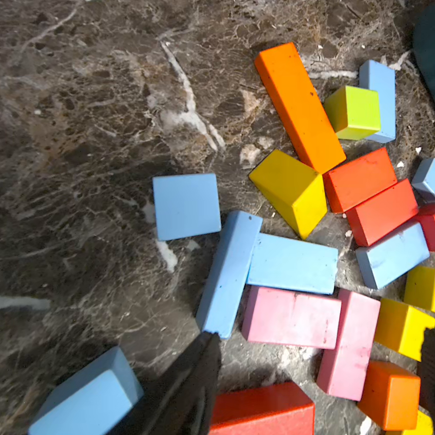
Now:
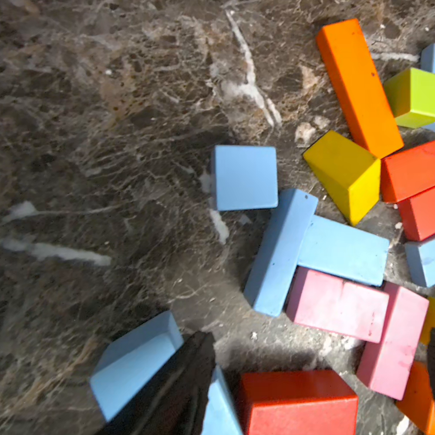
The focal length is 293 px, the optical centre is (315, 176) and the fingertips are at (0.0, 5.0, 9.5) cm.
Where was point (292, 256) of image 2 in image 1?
[239, 277]
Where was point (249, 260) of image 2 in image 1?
[200, 285]
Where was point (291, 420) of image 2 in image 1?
out of view
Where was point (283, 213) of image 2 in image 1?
[228, 235]
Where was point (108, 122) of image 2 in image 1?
[40, 162]
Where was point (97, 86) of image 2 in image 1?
[26, 127]
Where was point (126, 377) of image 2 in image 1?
[68, 422]
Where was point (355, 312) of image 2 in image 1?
[309, 322]
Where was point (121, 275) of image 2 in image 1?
[63, 316]
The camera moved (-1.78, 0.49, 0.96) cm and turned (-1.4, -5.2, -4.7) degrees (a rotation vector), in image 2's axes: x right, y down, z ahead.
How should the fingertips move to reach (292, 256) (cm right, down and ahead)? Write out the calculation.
Match in image 1: (239, 277)
Lens distortion: small
Corrected for the turn = (239, 277) rotated by (1.4, 5.2, 4.7) degrees = (260, 262)
Shift in x = 260 - 292 = -32 px
Pixels from centre = 260 - 315 = -55 px
Depth = (focal length × move right - pixels from centre × move ahead) / shift = (293 × (-1.78) - (-55) × 0.96) / (-32) = (-521.54 - (-52.8)) / (-32) = -468.74 / (-32) = 14.6 cm
Right of the camera ≈ -1.2 cm
Down from the camera ≈ 3.8 cm
From the fingertips = (right, down, depth) - fingertips = (-1.2, 3.8, 14.6) - (0.0, 5.0, 9.5) = (-1.2, -1.2, 5.1) cm
Would closing now pinch that exact spot? no
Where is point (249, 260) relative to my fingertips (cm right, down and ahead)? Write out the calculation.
Match in image 1: (200, 285)
Lens distortion: small
Corrected for the turn = (200, 285) rotated by (1.4, 5.2, 4.7) degrees = (223, 265)
Shift in x = 223 - 249 = -26 px
Pixels from centre = 223 - 315 = -92 px
Depth = (focal length × move right - pixels from centre × move ahead) / shift = (293 × (-1.78) - (-92) × 0.96) / (-26) = (-521.54 - (-88.32)) / (-26) = -433.22 / (-26) = 16.7 cm
Right of the camera ≈ -3.8 cm
Down from the camera ≈ 4.5 cm
From the fingertips = (right, down, depth) - fingertips = (-3.8, 4.5, 16.7) - (0.0, 5.0, 9.5) = (-3.8, -0.5, 7.2) cm
Would closing now pinch that exact spot? no
